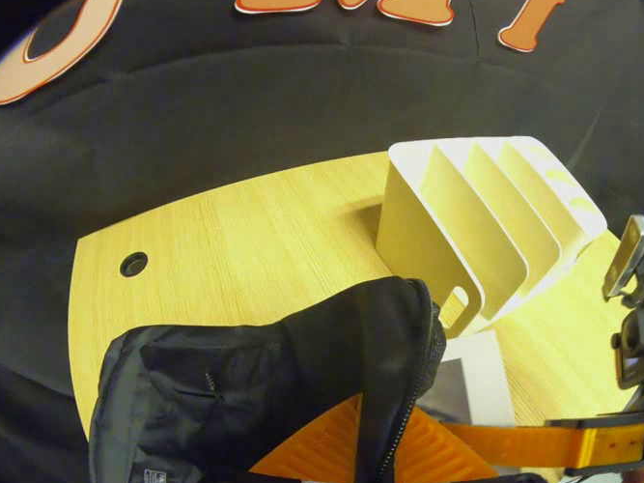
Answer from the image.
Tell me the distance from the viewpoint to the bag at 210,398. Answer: 26.4 centimetres.
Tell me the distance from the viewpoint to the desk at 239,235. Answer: 53.7 centimetres.
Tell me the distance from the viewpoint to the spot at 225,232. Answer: 54.2 centimetres.
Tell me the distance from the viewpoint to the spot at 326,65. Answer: 46.4 centimetres.
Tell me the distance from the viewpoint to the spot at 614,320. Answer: 41.4 centimetres.
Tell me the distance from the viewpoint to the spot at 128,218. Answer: 56.3 centimetres.
